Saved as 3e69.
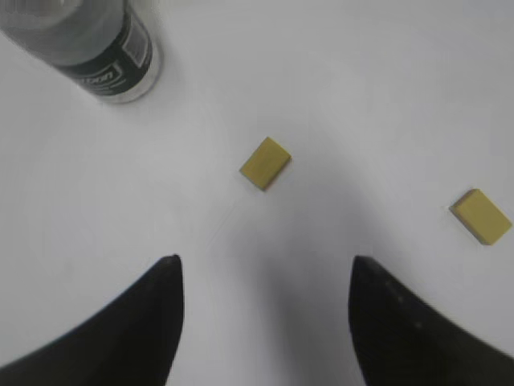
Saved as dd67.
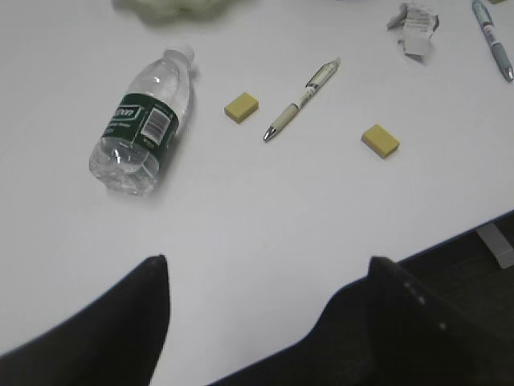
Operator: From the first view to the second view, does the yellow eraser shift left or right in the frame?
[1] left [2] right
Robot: [2]
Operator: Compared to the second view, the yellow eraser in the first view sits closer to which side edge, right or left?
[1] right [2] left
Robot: [2]
